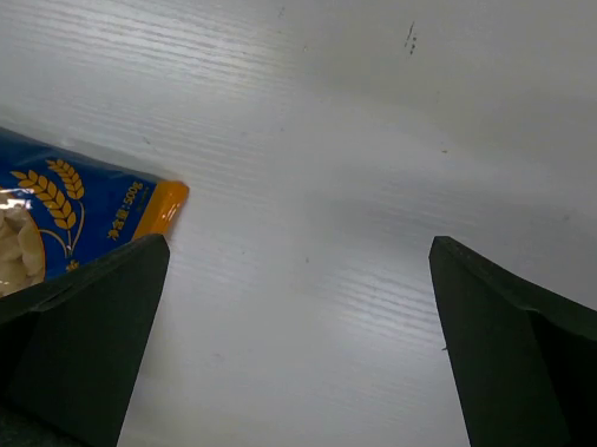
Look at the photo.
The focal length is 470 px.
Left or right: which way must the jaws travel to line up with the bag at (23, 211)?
Left.

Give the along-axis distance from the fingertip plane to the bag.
0.062 metres.

